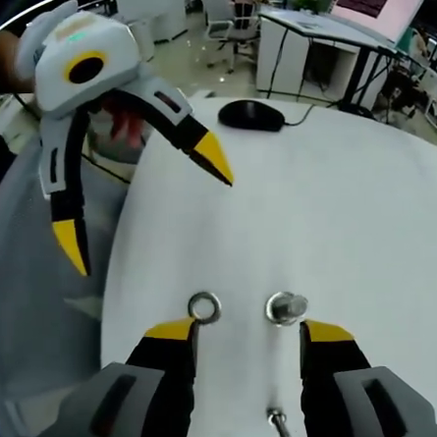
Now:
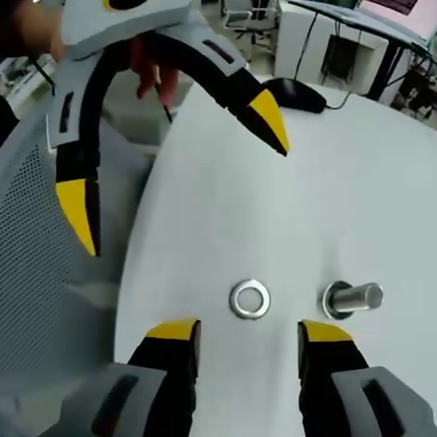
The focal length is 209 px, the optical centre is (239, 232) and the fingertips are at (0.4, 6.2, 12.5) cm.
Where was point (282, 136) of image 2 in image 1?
[225, 171]
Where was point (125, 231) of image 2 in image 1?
[106, 247]
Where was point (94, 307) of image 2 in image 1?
[88, 317]
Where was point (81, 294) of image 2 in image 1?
[76, 306]
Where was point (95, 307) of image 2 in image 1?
[89, 317]
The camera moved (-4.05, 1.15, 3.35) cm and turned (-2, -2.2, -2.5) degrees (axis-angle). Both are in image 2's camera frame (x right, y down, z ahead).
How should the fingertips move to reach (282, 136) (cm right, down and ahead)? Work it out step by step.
Match in image 1: (225, 171)
Lens distortion: too large to triangulate
Depth ≈ 13.1 cm
Right of the camera ≈ 2.9 cm
Down from the camera ≈ -6.6 cm
From the fingertips = (right, down, depth) - fingertips = (2.9, -6.6, 13.1) - (0.4, 6.2, 12.5) = (2.5, -12.8, 0.6) cm
If I closed now, would that point be between the fingertips? no
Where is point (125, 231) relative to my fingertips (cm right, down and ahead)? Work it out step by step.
Match in image 1: (106, 247)
Lens distortion: too large to triangulate
Depth ≈ 20.5 cm
Right of the camera ≈ -12.6 cm
Down from the camera ≈ -0.1 cm
From the fingertips = (right, down, depth) - fingertips = (-12.6, -0.1, 20.5) - (0.4, 6.2, 12.5) = (-13.0, -6.3, 8.0) cm
If I closed now, would that point be between the fingertips? no
